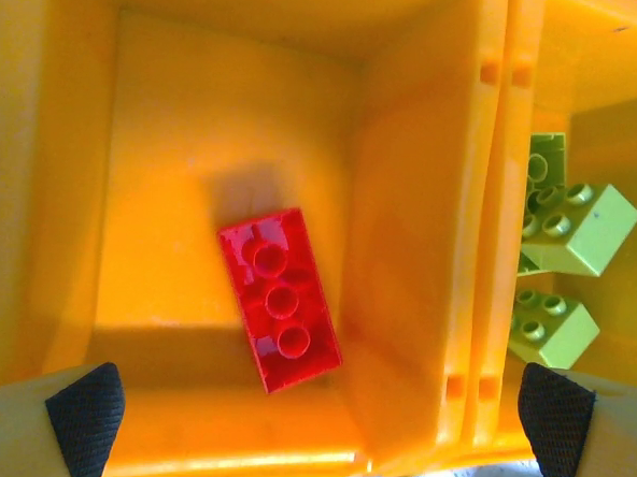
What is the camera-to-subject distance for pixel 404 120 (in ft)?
0.475

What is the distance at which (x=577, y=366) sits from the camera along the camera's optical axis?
0.669ft

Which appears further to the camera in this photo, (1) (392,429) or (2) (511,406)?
(2) (511,406)

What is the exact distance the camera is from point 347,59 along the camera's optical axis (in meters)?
0.177

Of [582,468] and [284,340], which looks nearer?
[582,468]

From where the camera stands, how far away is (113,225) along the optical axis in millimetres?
155

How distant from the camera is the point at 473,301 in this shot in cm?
11.7

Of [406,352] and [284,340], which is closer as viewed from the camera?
[406,352]

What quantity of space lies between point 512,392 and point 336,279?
9.7 centimetres

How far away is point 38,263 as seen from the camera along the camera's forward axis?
0.304ft

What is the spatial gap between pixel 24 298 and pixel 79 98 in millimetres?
54

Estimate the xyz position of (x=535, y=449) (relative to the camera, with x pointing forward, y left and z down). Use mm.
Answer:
(88, -45, 44)

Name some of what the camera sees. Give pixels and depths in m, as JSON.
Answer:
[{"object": "red lego", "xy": [280, 300], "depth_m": 0.156}]

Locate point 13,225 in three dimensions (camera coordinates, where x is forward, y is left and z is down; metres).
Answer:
(0.082, 0.061, -0.003)

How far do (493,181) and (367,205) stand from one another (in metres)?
0.059

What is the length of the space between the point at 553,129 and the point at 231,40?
0.166 metres

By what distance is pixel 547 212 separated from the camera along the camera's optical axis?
0.177 meters

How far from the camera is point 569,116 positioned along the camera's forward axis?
0.217m
